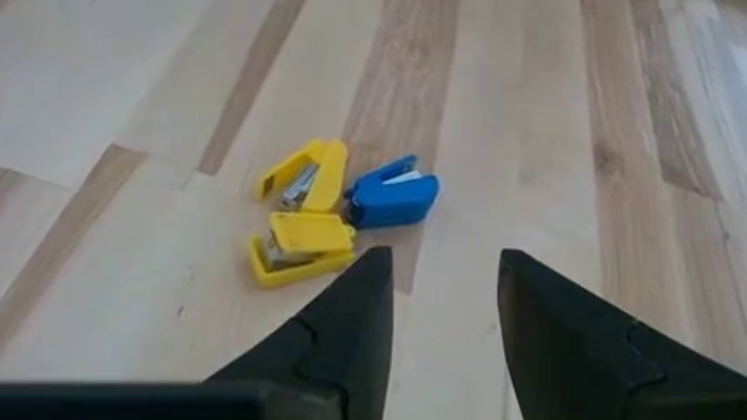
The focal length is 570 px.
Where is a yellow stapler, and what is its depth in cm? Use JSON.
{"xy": [307, 249], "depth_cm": 20.6}
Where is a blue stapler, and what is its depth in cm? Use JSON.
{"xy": [390, 195], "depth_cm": 23.2}
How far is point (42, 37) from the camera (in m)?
0.250
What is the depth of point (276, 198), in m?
0.235
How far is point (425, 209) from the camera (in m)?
0.242
